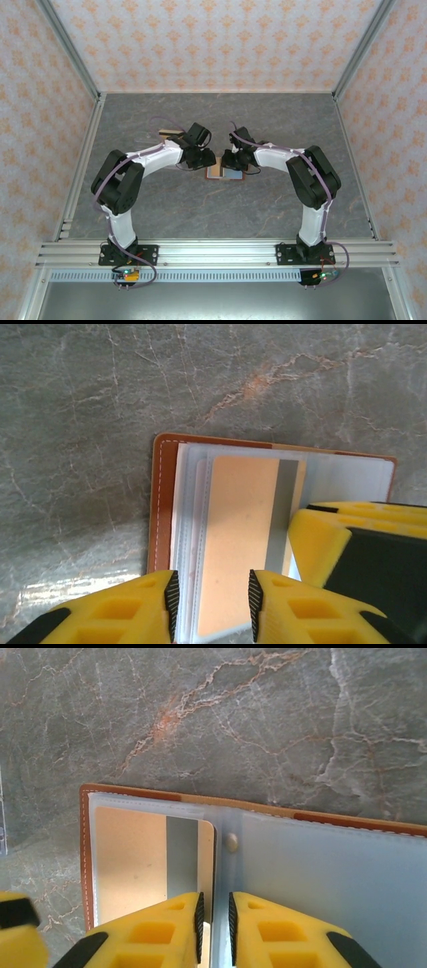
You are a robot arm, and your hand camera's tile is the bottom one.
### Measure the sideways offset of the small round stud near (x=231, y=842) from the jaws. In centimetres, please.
0.5 right

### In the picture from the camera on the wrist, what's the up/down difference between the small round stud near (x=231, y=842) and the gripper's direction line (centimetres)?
2.2 up

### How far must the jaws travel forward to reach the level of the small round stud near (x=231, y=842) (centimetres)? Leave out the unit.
0.6

